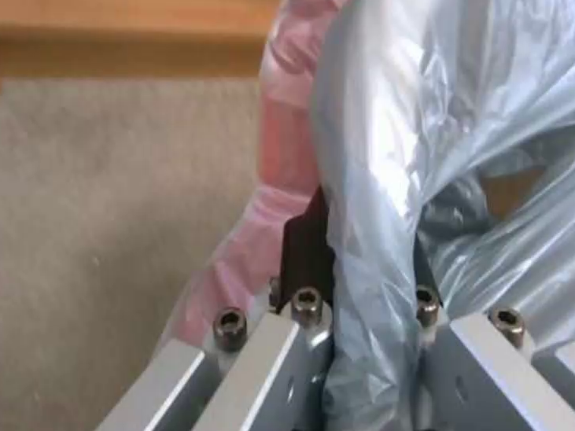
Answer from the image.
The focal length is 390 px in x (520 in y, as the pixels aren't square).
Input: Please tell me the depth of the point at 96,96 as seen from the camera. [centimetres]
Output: It's 43.3 centimetres away.
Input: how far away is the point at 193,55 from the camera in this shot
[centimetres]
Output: Roughly 44.1 centimetres.
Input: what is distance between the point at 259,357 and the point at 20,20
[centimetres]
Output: Around 41.1 centimetres.
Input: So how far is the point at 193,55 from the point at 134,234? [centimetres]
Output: I get 16.6 centimetres.
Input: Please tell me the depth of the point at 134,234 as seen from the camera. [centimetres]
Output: Close to 38.7 centimetres.
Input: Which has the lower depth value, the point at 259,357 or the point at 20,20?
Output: Should be the point at 259,357.
